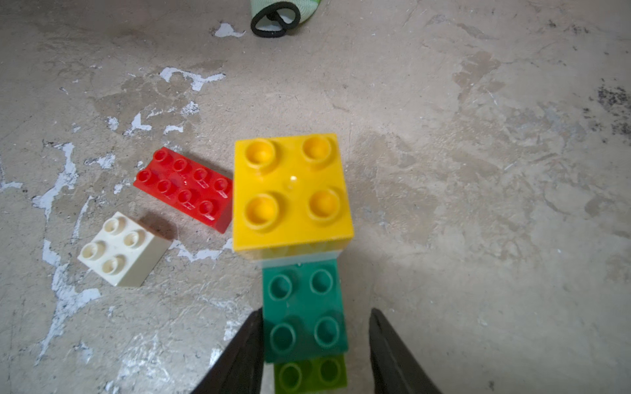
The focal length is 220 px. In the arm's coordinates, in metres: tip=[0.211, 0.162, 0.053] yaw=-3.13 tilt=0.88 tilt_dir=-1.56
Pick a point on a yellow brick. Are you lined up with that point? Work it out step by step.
Yellow brick: pixel (292, 209)
Going straight down, the gripper lands at: (314, 322)
Gap right in the image ≈ -0.007 m
Gap up in the image ≈ 0.029 m
Image right, in the arm's axes = (cos(yaw), sin(yaw)) = (cos(-3.13), sin(-3.13)) = (-1.000, -0.012)
Image up, in the arm's axes = (-sin(yaw), cos(yaw)) = (0.012, -1.000)
Move = gap right × image right + gap up × image up = -0.007 × (-1.000, -0.012) + 0.029 × (0.012, -1.000) = (0.007, -0.029) m
New position = tip + move = (0.211, 0.162) + (0.007, -0.029) = (0.218, 0.133) m
Length of the move = √(0.007² + (-0.029)²) = 0.030 m
Lined up (within 0.02 m)? 0.030 ≥ 0.02, so no
